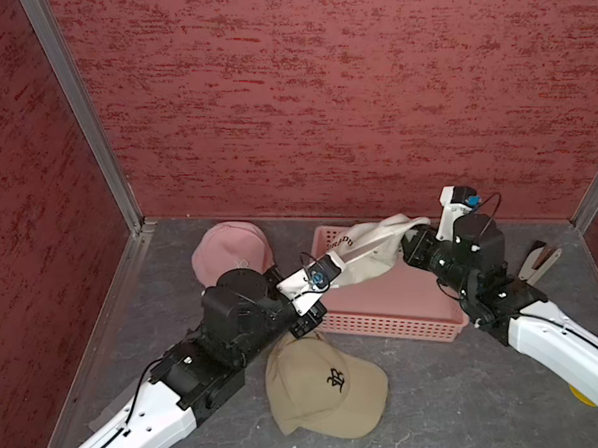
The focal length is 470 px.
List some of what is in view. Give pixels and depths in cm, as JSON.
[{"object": "beige baseball cap", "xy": [316, 385], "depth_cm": 87.2}]
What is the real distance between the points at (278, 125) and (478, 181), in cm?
52.0
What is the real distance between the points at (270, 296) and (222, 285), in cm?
10.3
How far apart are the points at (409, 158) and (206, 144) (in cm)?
47.9
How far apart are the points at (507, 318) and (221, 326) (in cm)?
35.1
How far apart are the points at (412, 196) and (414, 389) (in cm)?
51.1
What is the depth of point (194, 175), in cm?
116.2
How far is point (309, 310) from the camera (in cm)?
61.8
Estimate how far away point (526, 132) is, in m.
1.066
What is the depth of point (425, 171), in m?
1.150
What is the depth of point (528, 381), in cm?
95.5
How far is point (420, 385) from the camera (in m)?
0.946
